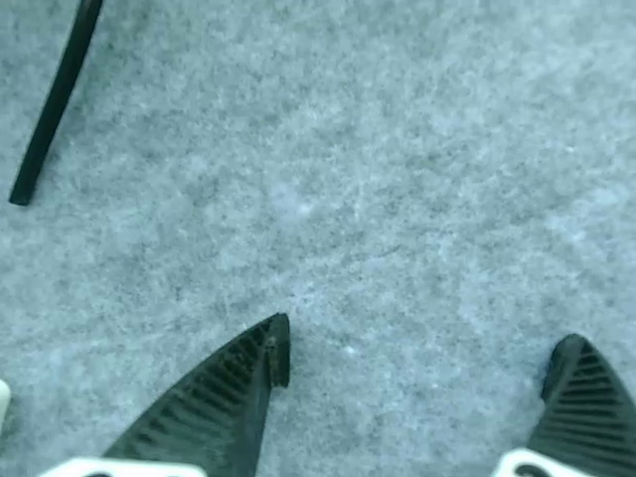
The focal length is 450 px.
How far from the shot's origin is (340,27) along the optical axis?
12.3 cm

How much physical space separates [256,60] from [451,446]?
0.116 m

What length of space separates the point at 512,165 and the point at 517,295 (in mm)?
33

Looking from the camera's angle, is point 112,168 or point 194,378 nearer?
point 194,378

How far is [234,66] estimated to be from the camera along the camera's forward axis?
0.127 metres

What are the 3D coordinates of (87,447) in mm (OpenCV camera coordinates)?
(-70, 60, 130)

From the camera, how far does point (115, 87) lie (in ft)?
0.434

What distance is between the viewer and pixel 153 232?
12.9cm

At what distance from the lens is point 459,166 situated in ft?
0.384

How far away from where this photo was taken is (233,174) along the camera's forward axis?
4.97 inches

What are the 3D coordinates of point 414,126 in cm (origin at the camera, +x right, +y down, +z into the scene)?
(2.3, -3.0, 11.9)

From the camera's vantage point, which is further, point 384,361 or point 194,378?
point 384,361

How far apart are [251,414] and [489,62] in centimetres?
10.2

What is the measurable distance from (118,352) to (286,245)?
58mm

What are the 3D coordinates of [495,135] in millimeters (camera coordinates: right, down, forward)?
(43, -27, 116)

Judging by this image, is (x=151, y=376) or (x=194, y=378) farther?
(x=151, y=376)

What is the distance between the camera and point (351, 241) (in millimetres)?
121

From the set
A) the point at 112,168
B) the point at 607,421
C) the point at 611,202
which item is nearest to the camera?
the point at 607,421

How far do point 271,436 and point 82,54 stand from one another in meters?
0.117

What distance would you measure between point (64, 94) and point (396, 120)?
9.3cm

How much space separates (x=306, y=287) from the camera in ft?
0.400

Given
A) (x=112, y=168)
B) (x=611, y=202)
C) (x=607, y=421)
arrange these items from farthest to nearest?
(x=112, y=168), (x=611, y=202), (x=607, y=421)

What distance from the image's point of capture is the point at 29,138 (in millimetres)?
136
